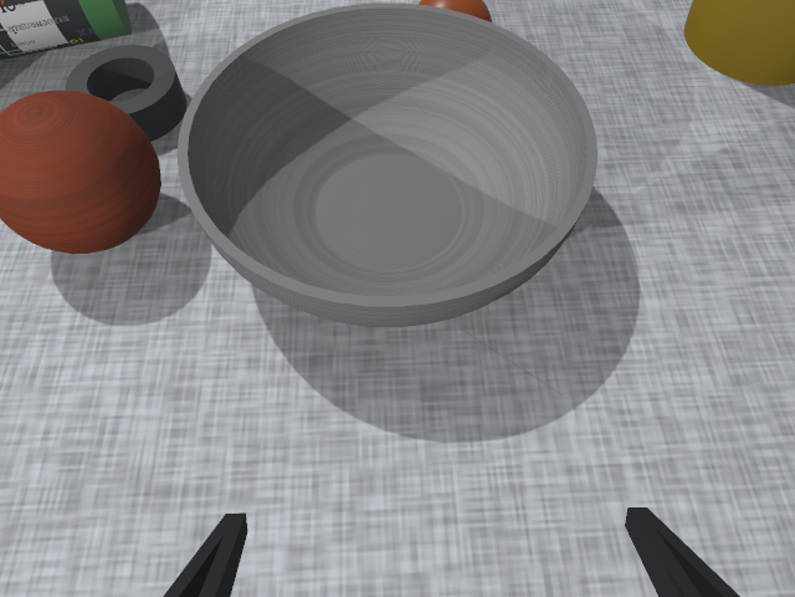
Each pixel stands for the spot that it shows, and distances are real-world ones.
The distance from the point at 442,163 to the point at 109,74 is 175 mm.
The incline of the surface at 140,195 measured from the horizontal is 89 deg.
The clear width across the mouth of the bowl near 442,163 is 150 mm.
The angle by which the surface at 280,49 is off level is 84 deg.
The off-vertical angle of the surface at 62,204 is 27 deg.
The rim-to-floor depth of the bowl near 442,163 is 48 mm.
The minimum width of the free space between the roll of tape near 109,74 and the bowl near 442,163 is 47 mm.
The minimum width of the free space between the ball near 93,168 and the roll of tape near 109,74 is 18 mm.
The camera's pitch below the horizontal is 59 deg.
